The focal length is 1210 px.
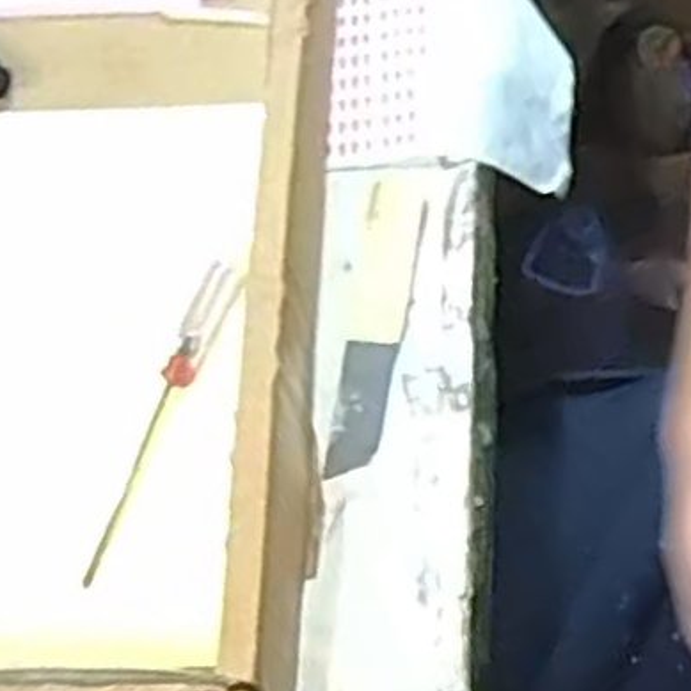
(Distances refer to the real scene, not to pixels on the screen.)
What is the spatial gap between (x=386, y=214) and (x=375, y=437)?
8.6cm

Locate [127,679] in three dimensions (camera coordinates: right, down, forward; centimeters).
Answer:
(-5.7, 8.8, 32.2)

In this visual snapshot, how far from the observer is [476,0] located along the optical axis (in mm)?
499

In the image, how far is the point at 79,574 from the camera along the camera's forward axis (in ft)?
1.288

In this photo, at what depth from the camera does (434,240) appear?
44.0 centimetres

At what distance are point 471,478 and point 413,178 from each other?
11.8cm

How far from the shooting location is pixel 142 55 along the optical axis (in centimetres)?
49.3

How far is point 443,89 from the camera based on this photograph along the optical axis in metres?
0.475

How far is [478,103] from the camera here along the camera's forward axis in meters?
0.474

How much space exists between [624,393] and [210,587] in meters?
0.258

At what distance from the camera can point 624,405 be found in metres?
0.550

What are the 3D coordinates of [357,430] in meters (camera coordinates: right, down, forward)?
(0.005, 0.029, 0.409)

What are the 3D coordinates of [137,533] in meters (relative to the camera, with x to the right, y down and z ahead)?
(-0.065, 0.061, 0.395)

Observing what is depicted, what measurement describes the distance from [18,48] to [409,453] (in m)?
0.226

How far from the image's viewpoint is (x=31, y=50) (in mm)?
502

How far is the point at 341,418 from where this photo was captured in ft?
1.349

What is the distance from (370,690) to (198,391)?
11.5cm

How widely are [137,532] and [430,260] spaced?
0.451ft
